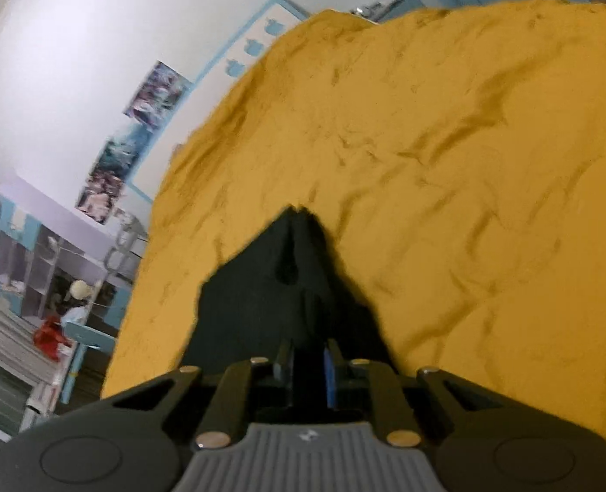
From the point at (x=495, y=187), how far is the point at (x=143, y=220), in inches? About 98.3in.
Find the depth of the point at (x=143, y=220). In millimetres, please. About 2285mm.
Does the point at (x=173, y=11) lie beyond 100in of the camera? Nope.
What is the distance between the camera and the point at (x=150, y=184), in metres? About 2.135m.
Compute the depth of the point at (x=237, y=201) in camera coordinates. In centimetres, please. About 88.2cm.
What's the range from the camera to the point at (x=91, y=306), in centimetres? About 202.9cm.
